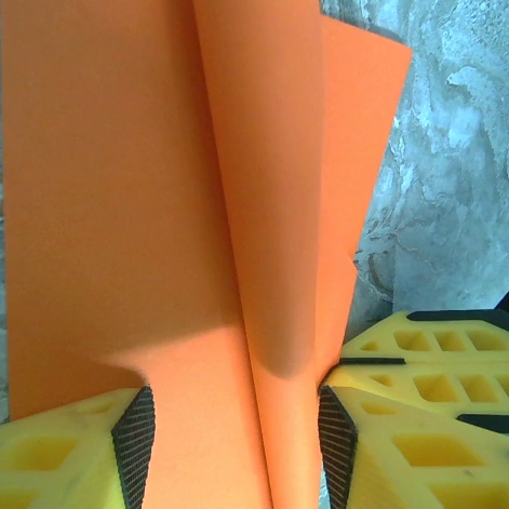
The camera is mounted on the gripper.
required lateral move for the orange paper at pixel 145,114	Left
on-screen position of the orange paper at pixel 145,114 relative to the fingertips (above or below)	Above
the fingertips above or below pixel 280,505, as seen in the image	Above
